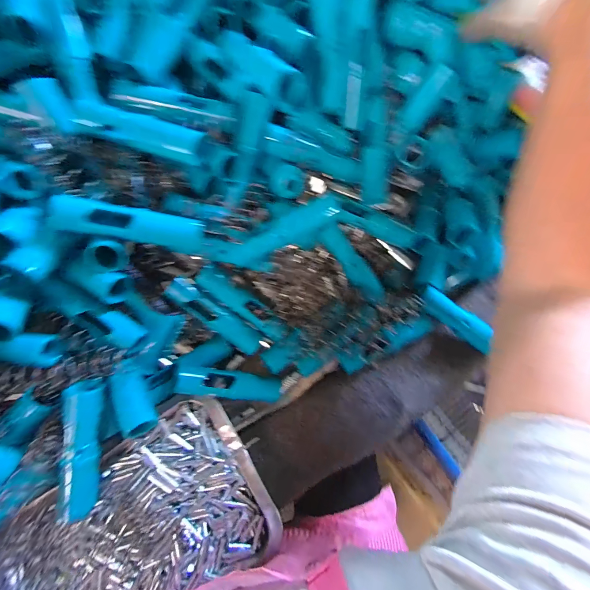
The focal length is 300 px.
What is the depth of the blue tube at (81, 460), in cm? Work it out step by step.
Edges: (83, 380), (77, 521)
True span ≈ 13.0 cm
Span in the image = √((83 - 77)² + (521 - 380)²) = 141 px
Distance from the camera = focal length × true span / span in the image = 300 × 13.0 / 141 = 27.7 cm
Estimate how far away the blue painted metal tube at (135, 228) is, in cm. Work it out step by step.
Edges: (47, 209), (203, 238)
True span ≈ 14.7 cm
Span in the image = √((203 - 47)² + (238 - 209)²) = 159 px
Distance from the camera = focal length × true span / span in the image = 300 × 14.7 / 159 = 27.7 cm
